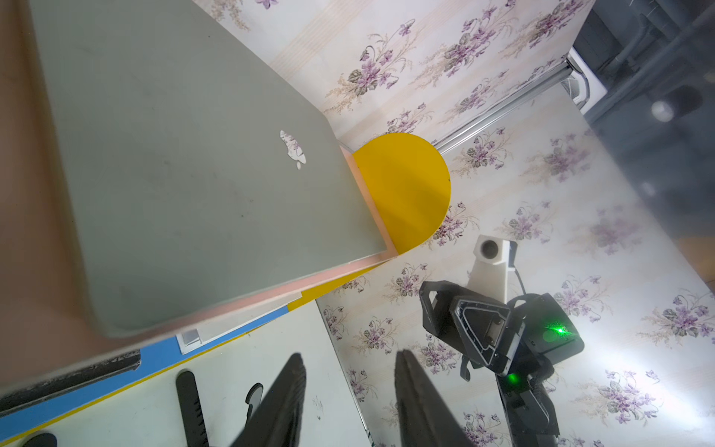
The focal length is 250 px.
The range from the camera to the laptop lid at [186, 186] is 12 cm.
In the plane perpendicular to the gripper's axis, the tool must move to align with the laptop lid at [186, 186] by 8 cm left and 5 cm up.
